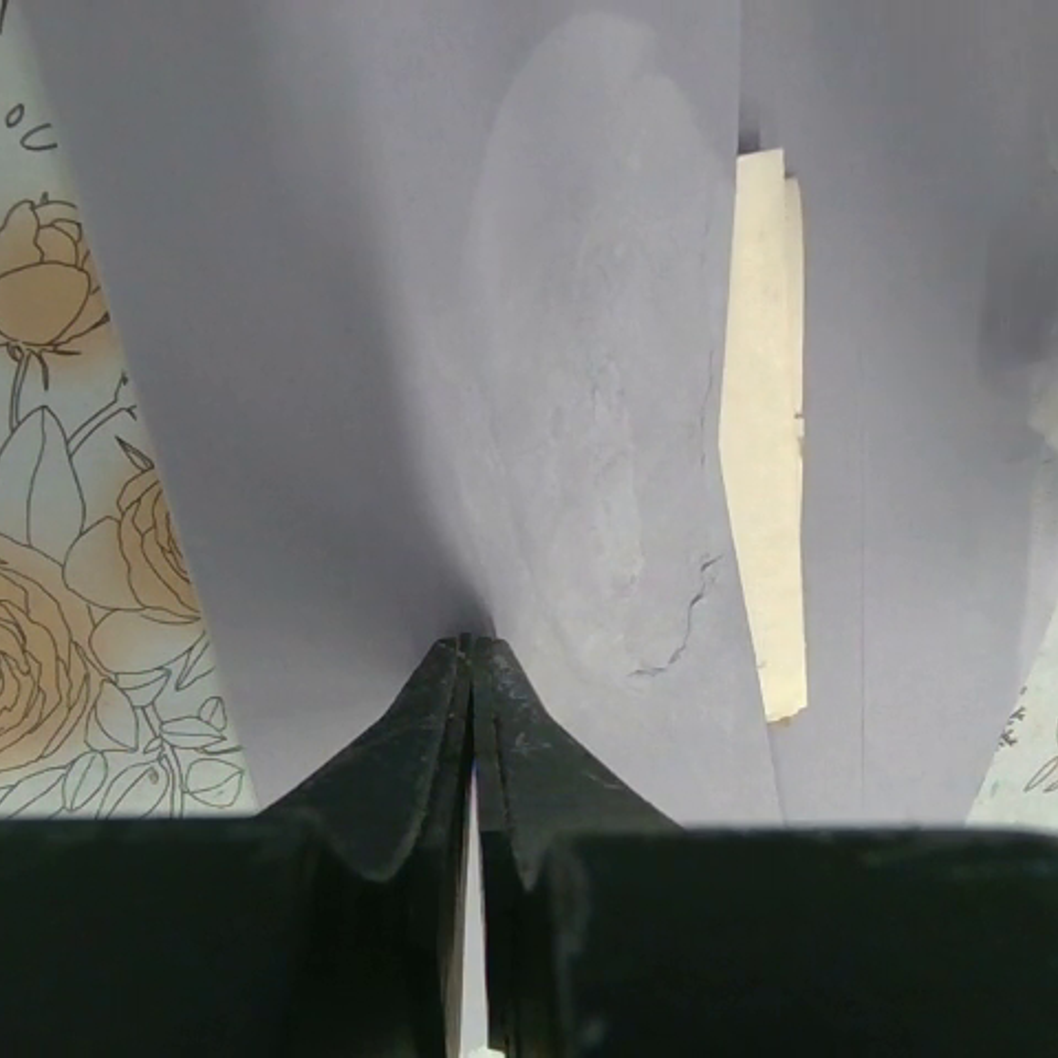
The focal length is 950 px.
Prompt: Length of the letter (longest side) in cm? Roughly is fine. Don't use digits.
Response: Ten centimetres

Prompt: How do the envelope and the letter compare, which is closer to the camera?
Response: The envelope

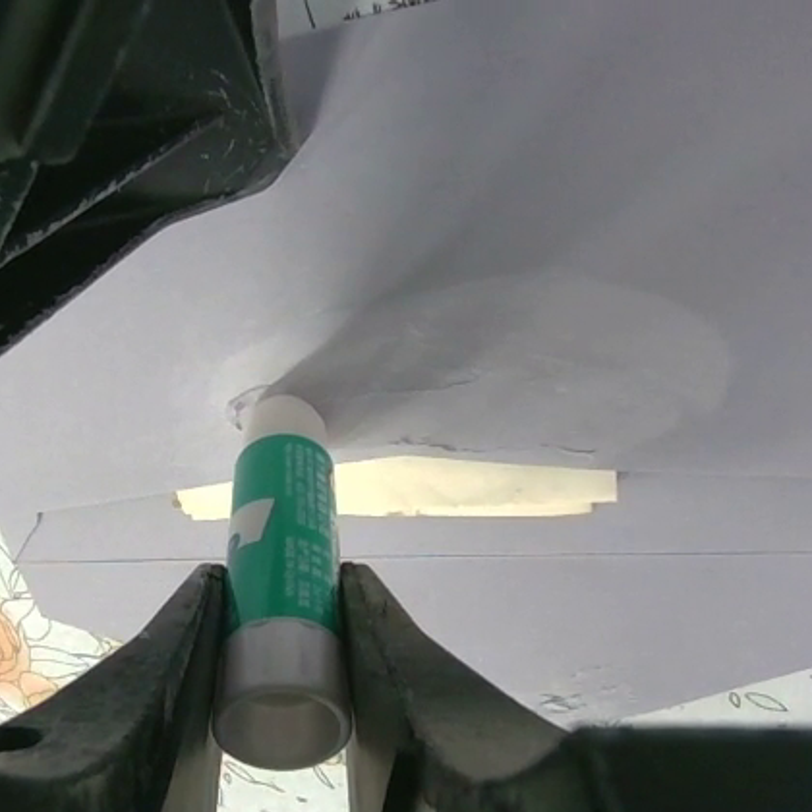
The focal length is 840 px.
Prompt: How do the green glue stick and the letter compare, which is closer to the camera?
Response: The green glue stick

